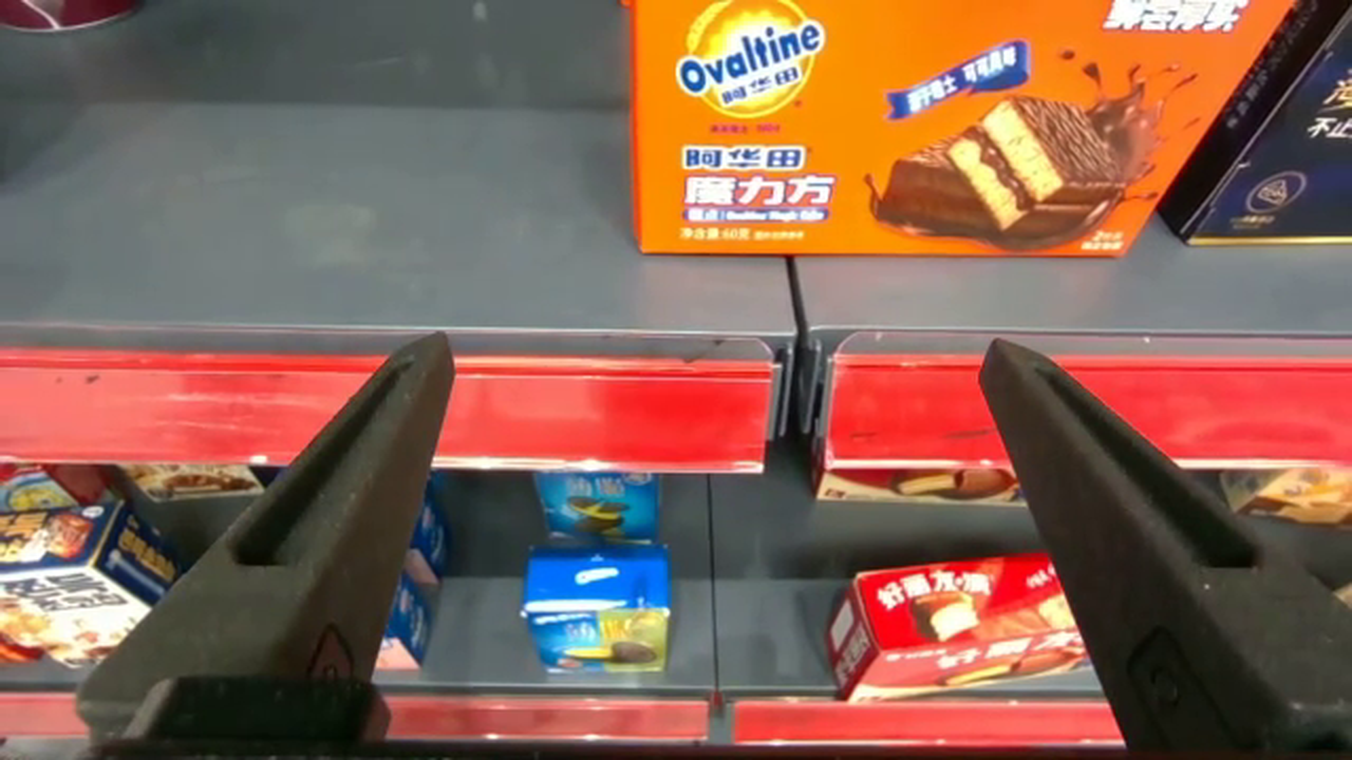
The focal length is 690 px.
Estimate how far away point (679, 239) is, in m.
0.24
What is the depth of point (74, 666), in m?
0.53
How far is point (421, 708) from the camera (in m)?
0.55
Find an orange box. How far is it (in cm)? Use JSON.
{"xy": [909, 127], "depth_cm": 21.4}
